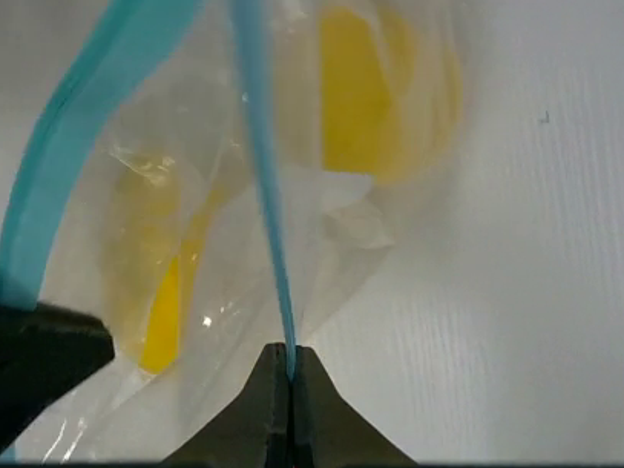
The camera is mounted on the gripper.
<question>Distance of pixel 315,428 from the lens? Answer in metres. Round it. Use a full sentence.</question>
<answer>Pixel 315,428 sits 0.09 m from the camera.</answer>
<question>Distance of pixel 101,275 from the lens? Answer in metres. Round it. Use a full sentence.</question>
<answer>Pixel 101,275 sits 0.31 m from the camera.</answer>
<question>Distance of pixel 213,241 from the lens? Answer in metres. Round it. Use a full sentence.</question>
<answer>Pixel 213,241 sits 0.30 m from the camera.</answer>
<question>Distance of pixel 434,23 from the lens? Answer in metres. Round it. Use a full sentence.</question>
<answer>Pixel 434,23 sits 0.27 m from the camera.</answer>
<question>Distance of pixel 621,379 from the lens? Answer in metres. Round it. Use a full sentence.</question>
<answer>Pixel 621,379 sits 0.29 m from the camera.</answer>
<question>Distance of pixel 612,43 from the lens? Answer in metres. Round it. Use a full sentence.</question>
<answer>Pixel 612,43 sits 0.26 m from the camera.</answer>
